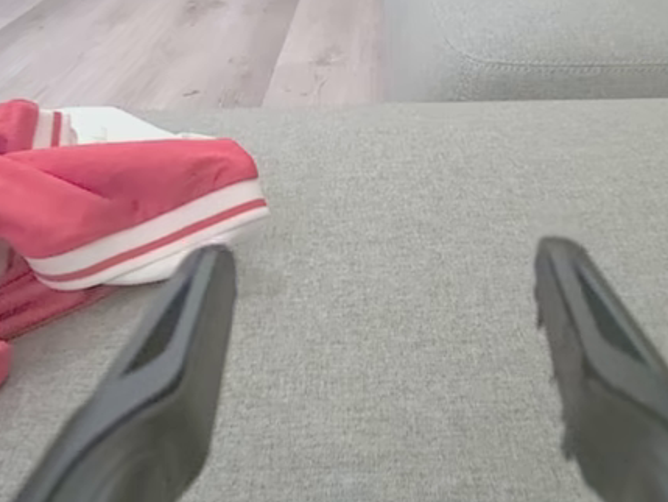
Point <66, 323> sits 310 millimetres from the camera.
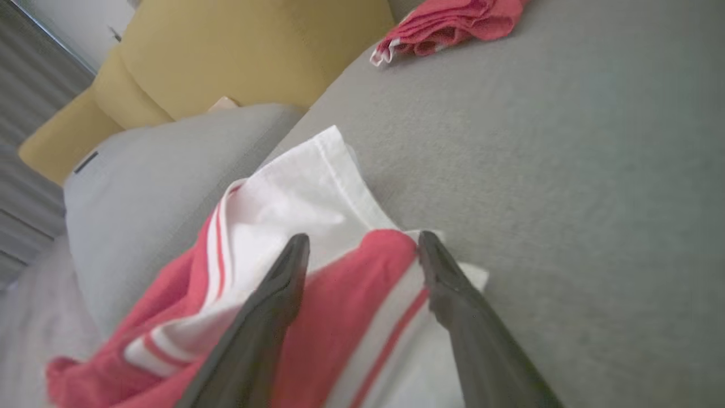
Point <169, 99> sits 1126 millimetres from the camera.
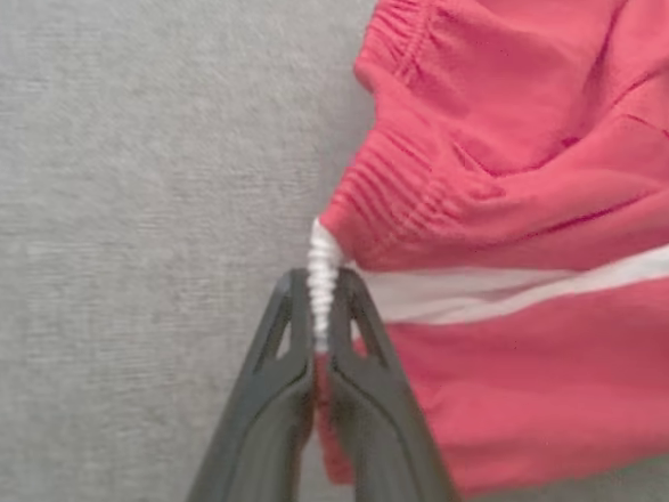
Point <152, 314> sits 145 millimetres from the camera.
